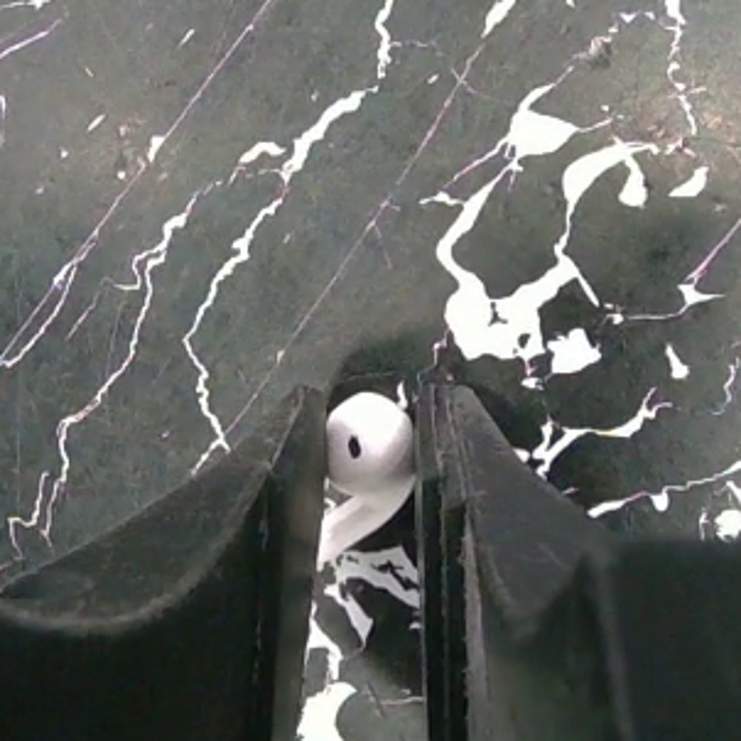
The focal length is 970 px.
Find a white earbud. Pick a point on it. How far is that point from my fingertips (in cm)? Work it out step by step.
Where the fingertips would meet: at (371, 402), depth ~ 14.9 cm
White earbud: at (369, 425), depth ~ 15.5 cm
Forward = object depth - fingertip depth = 15.5 - 14.9 = 0.6 cm
Right of the fingertips ~ -0.1 cm
Down from the fingertips ~ 0.4 cm
Straight-line distance = sqrt(forward**2 + right**2 + down**2) = sqrt(0.6**2 + (-0.1)**2 + 0.4**2) = 0.7 cm
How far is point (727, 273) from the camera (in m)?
0.14
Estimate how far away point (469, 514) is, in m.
0.09
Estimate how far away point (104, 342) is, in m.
0.17
